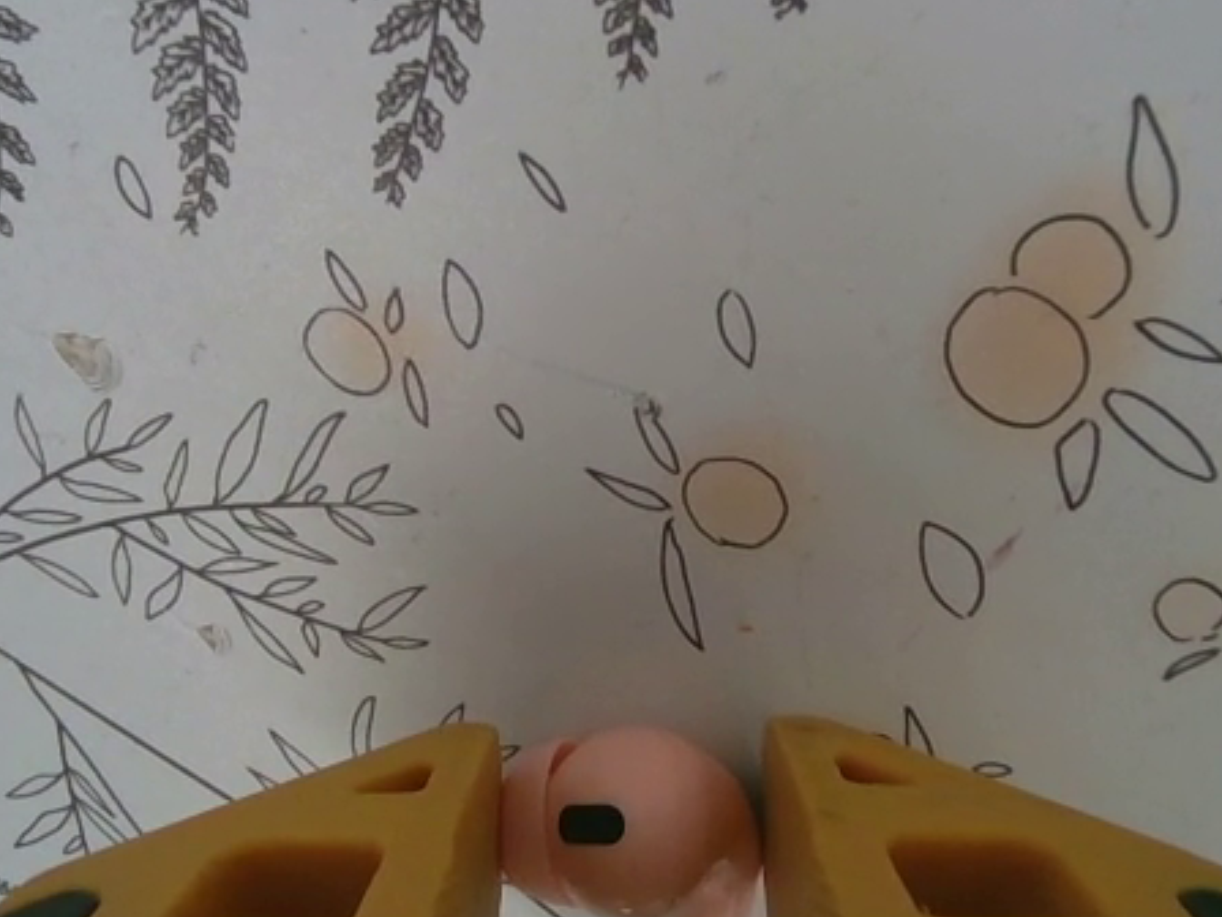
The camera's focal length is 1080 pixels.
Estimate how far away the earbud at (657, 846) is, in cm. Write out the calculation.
True size ≈ 1.5 cm
Endpoints: (598, 914), (724, 770)
Apparent size = √((724 − 598)² + (914 − 770)²) = 191 px
Depth = focal length × true size ÷ apparent size = 1080 × 1.5 ÷ 191 = 8.5 cm
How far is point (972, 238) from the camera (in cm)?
7.7
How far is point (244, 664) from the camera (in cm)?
10.1
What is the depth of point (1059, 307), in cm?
7.7
